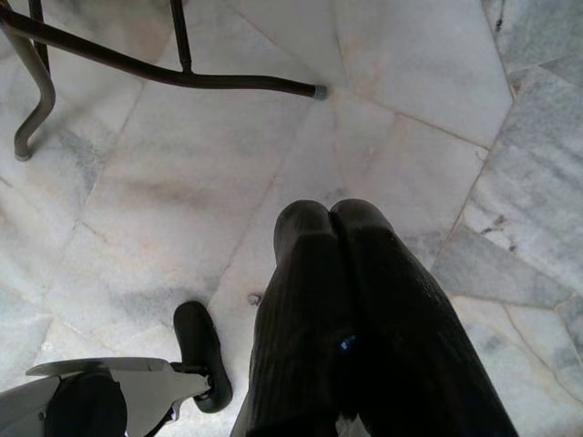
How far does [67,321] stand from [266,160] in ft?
1.616

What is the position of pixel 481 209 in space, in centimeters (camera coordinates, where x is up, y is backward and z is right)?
(1.1, -64.3, 33.5)

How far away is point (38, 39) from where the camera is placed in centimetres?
41.6

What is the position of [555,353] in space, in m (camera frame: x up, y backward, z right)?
(-0.231, -0.618, 0.447)

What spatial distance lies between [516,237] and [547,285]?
94mm

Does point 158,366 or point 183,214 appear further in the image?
point 183,214

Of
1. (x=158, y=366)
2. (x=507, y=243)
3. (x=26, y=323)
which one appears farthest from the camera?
(x=26, y=323)

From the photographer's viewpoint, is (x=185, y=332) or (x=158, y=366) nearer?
(x=158, y=366)

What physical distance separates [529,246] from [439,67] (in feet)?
1.144

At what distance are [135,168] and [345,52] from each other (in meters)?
0.454

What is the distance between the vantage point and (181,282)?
679 millimetres

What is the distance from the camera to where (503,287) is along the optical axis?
63.2 cm

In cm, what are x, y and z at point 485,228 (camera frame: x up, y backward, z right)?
(-2.0, -64.0, 34.1)

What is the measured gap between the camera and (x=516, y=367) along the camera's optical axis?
62.6 centimetres

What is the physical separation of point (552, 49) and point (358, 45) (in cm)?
32.9

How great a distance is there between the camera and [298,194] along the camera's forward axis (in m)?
0.662

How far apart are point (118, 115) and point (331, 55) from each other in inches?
16.83

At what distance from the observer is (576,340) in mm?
614

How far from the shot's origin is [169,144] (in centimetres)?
70.4

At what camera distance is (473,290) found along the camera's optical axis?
638 millimetres

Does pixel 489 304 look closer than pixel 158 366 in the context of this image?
No

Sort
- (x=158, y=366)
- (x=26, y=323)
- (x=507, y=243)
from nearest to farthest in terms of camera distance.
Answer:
(x=158, y=366)
(x=507, y=243)
(x=26, y=323)

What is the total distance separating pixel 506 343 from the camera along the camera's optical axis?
62.9 cm
